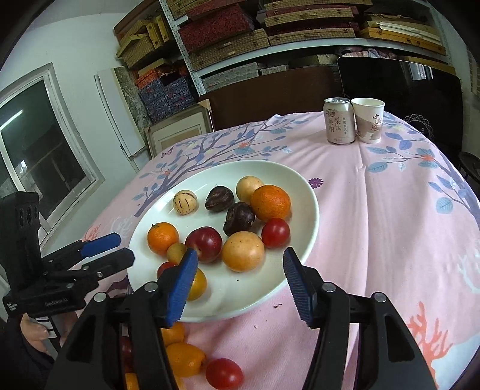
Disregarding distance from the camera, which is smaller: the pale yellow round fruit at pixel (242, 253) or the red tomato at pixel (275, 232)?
the red tomato

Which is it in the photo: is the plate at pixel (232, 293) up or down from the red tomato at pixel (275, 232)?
down

